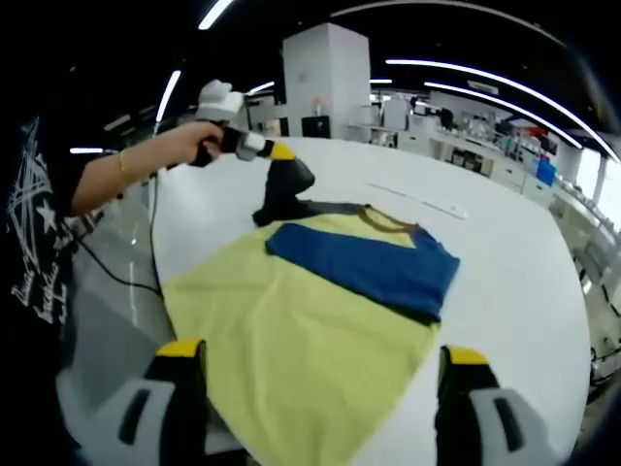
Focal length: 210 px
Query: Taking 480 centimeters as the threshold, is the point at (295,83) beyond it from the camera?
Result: no
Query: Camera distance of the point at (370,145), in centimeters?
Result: 107 centimeters
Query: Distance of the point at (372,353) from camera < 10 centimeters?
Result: no
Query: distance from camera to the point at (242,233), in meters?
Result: 0.40 meters
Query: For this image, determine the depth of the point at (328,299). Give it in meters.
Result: 0.26 meters
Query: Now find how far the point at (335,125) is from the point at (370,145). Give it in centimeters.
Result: 180 centimeters
